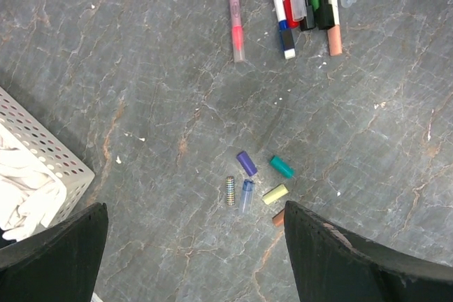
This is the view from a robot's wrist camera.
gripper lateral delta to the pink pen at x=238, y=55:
Right by 2.0 in
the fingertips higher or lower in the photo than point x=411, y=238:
Higher
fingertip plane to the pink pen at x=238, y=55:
9.7 in
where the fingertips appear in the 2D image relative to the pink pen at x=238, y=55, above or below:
Below
